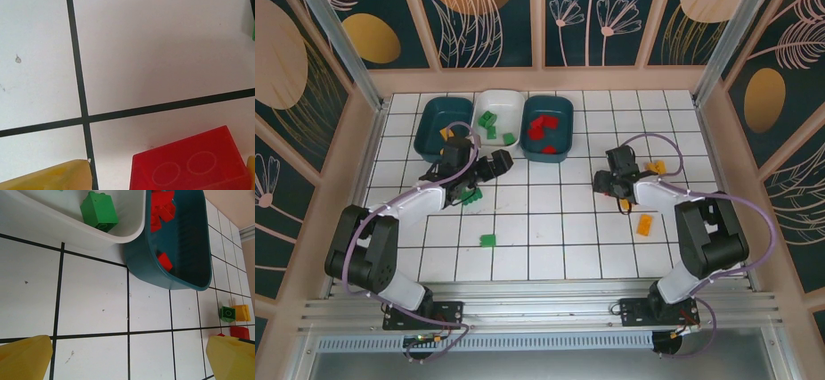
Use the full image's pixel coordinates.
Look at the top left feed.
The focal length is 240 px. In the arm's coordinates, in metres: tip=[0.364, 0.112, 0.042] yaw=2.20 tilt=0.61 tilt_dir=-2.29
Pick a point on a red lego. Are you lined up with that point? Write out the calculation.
Red lego: pixel (186, 177)
Spot straight below the gripper: (167, 170)
Error right in the image ≈ 0.007 m
Error up in the image ≈ -0.002 m
Image right, in the arm's axes = (cos(yaw), sin(yaw)) = (cos(2.20), sin(2.20)) = (-0.589, 0.808)
Image up, in the arm's axes = (-sin(yaw), cos(yaw)) = (-0.808, -0.589)
Move = error right * image right + error up * image up = 0.007 * (-0.589, 0.808) + (-0.002) * (-0.808, -0.589) = (-0.003, 0.007) m
Target = tip + move = (0.364, 0.112) + (-0.003, 0.007) = (0.361, 0.119) m
Distance to move = sqrt((-0.003)^2 + 0.007^2) = 0.008 m
Lined up (within 0.02 m)? 0.008 < 0.02, so yes
